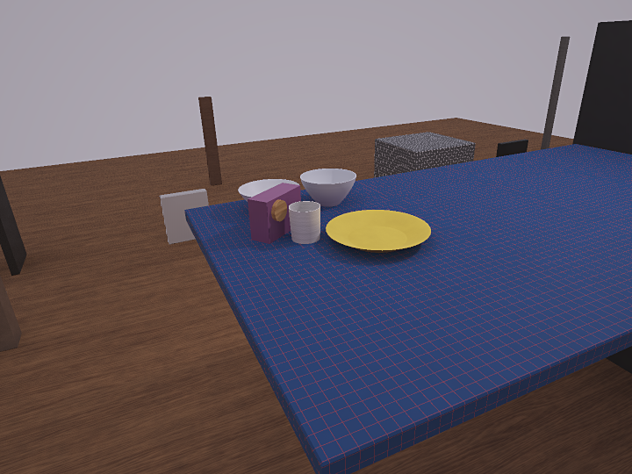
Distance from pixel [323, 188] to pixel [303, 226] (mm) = 176
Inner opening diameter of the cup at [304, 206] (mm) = 59
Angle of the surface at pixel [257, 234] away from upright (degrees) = 0
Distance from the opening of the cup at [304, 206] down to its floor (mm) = 60
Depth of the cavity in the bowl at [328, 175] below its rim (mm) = 64
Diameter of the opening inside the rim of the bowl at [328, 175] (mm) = 127
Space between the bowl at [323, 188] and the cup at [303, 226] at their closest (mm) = 113
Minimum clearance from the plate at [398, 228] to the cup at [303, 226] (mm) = 11
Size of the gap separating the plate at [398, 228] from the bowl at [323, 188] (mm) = 80
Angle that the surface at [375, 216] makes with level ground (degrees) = 29
